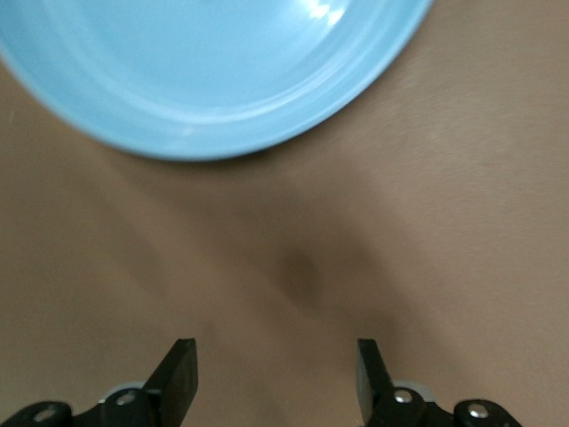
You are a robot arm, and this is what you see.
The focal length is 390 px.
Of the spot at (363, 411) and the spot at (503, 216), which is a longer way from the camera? spot at (503, 216)
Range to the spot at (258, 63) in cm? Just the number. 16.4
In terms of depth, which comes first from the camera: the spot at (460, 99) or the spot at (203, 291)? spot at (460, 99)
